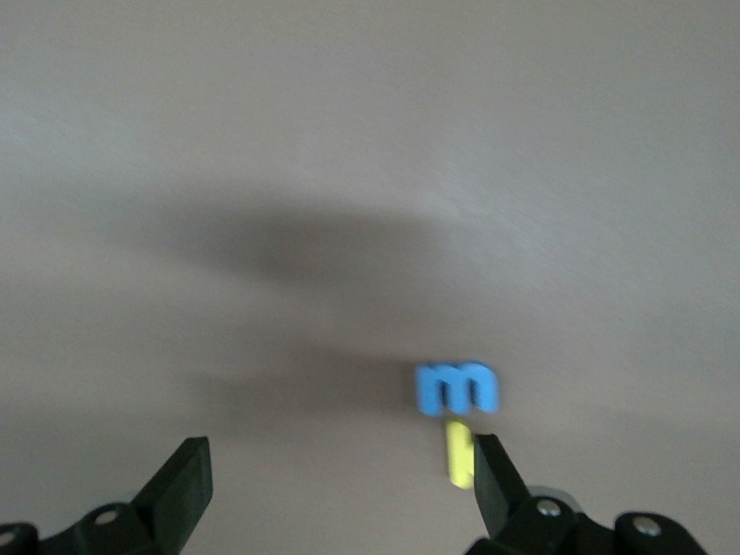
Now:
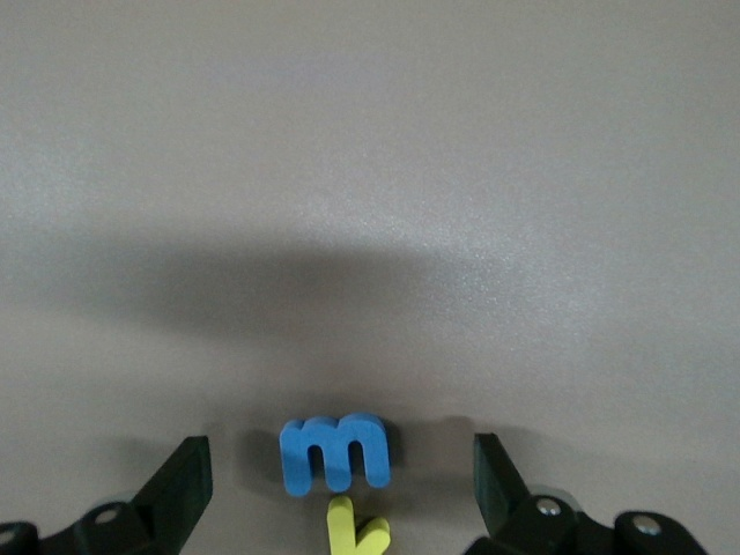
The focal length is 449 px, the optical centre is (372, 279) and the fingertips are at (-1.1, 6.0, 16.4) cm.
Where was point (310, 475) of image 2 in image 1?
[439, 401]
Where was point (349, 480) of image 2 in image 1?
[467, 406]
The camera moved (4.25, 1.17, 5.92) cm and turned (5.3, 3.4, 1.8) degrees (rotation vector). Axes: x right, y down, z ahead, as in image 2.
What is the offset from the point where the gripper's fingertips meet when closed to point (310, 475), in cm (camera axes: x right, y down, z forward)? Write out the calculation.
Same point in image 1: (439, 401)
Lens distortion: small
Without the rotation = (439, 401) rotated by (-5.3, -3.4, -1.8) degrees = (418, 444)
Shift in x = 418 - 310 = 108 px
Pixels from centre = 418 - 372 = 46 px
Depth = (focal length * move right - pixels from centre * move ahead) / shift = (449 * 4.25 - 46 * 5.92) / 108 = (1908.25 - 272.32) / 108 = 1635.93 / 108 = 15.1 cm
Right of the camera = (x - centre x) * depth / focal length = (310 - 372) * 15.1 / 449 = -2.1 cm
Down from the camera = (y - centre y) * depth / focal length = (475 - 279) * 15.1 / 449 = 6.6 cm
Offset = (right, down, depth) - fingertips = (-2.1, 6.6, 15.1) - (-1.1, 6.0, 16.4) = (-1.0, 0.6, -1.3) cm
Would the fingertips close on that exact spot? yes
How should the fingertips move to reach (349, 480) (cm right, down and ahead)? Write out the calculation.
Same point in image 1: (467, 406)
Lens distortion: small
Without the rotation = (467, 406) rotated by (-5.3, -3.4, -1.8) degrees = (447, 448)
Shift in x = 447 - 349 = 98 px
Pixels from centre = 447 - 372 = 75 px
Depth = (focal length * move right - pixels from centre * move ahead) / shift = (449 * 4.25 - 75 * 5.92) / 98 = (1908.25 - 444) / 98 = 1464.25 / 98 = 14.9 cm
Right of the camera = (x - centre x) * depth / focal length = (349 - 372) * 14.9 / 449 = -0.8 cm
Down from the camera = (y - centre y) * depth / focal length = (480 - 279) * 14.9 / 449 = 6.7 cm
Offset = (right, down, depth) - fingertips = (-0.8, 6.7, 14.9) - (-1.1, 6.0, 16.4) = (0.3, 0.7, -1.5) cm
Would the fingertips close on that exact spot? yes
